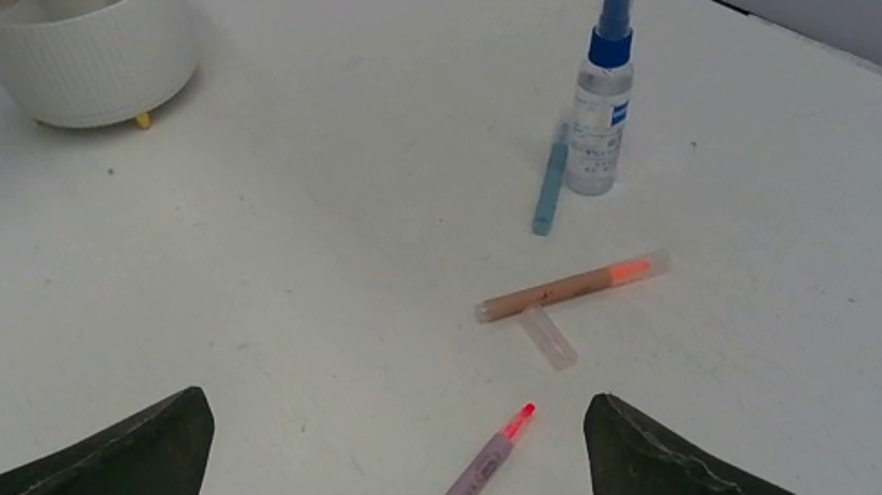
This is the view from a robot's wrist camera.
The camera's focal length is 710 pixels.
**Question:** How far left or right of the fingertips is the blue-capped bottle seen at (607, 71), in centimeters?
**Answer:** Close to 10.6 centimeters right.

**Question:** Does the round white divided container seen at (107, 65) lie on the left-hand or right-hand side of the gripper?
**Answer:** The round white divided container seen at (107, 65)? left.

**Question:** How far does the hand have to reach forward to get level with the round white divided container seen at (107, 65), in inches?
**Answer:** About 14.0 inches along the axis.

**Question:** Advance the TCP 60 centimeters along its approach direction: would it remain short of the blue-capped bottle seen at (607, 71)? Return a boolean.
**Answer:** false

